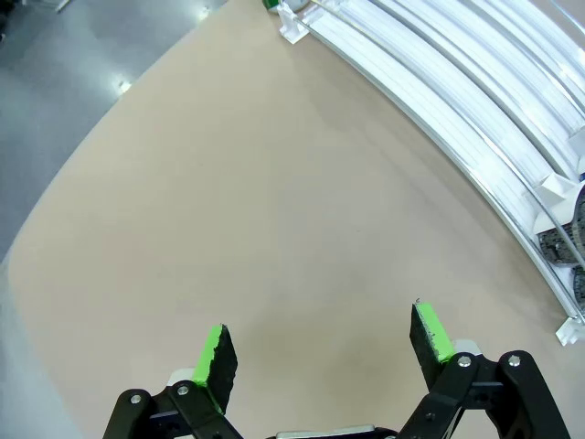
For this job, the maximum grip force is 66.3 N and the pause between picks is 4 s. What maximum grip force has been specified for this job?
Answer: 66.3 N
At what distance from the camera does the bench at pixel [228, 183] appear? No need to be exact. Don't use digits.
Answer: two hundred seventy-three millimetres
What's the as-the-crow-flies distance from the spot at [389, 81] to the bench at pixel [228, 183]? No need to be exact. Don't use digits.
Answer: one hundred sixty-two millimetres
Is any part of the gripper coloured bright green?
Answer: Yes
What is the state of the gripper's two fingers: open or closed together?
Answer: Open, spread apart
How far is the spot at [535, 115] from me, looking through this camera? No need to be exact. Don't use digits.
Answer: two hundred twenty-two millimetres
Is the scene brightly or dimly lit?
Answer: Brightly
